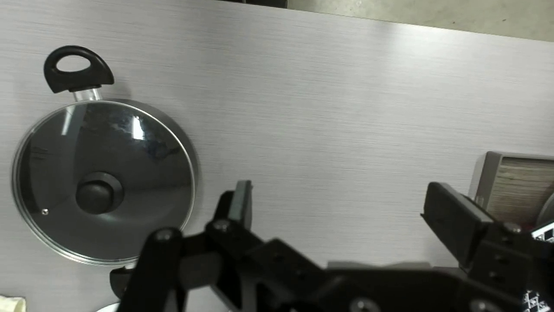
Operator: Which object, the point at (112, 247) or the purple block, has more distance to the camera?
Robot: No purple block in view, so I can't say.
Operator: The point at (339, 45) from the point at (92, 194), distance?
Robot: Straight line: 44.3 cm.
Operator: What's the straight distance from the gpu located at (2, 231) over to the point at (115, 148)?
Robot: No gpu in view, so I can't say.
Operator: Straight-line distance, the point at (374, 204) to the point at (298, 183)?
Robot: It comes to 16.3 cm.
